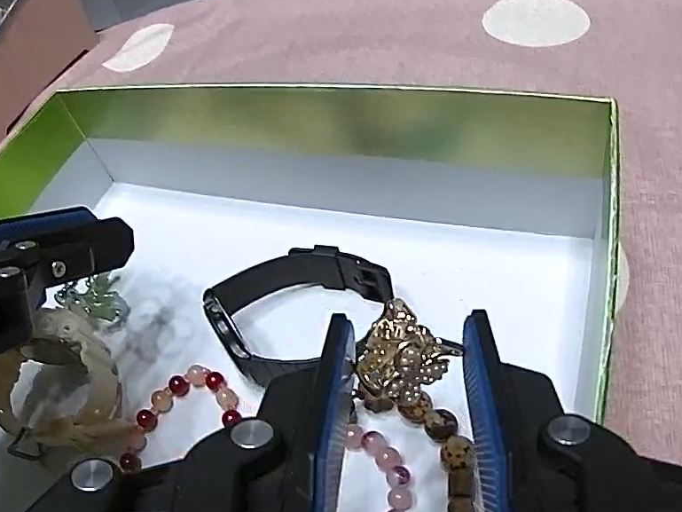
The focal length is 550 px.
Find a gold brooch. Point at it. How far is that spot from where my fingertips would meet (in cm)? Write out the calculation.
Where the fingertips would meet: pixel (417, 340), depth ≈ 12.9 cm
Gold brooch: pixel (403, 356), depth ≈ 12.6 cm
Forward = object depth − fingertip depth = 12.6 − 12.9 = -0.3 cm
Right of the fingertips ≈ -0.3 cm
Down from the fingertips ≈ 0.3 cm
Total distance = √(forward² + right² + down²) = √((-0.3)² + (-0.3)² + 0.3²) = 0.5 cm
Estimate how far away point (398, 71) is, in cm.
32.6
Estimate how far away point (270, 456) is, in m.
0.071
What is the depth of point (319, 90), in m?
0.199
